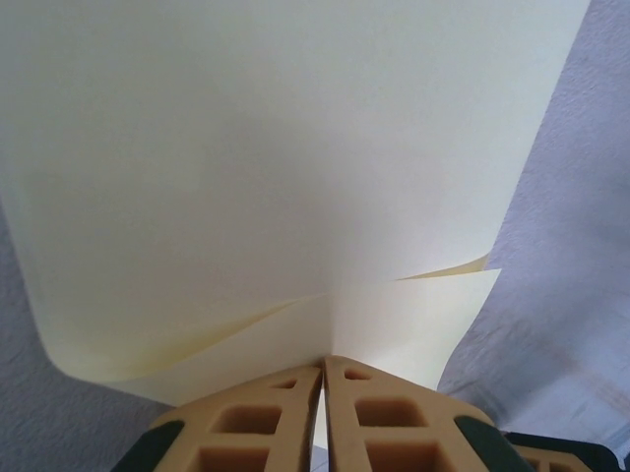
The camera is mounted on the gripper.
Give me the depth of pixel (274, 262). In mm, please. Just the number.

69

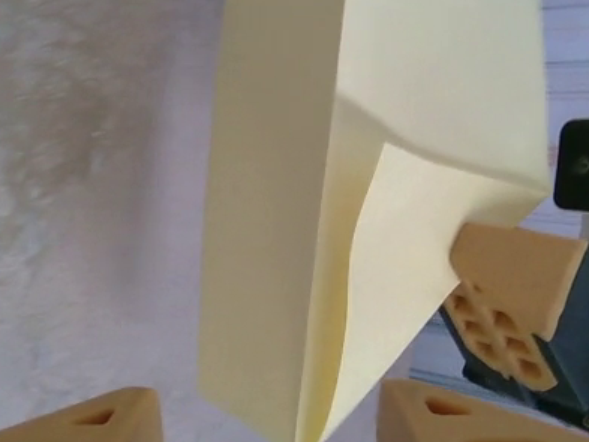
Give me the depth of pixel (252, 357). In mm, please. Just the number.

188

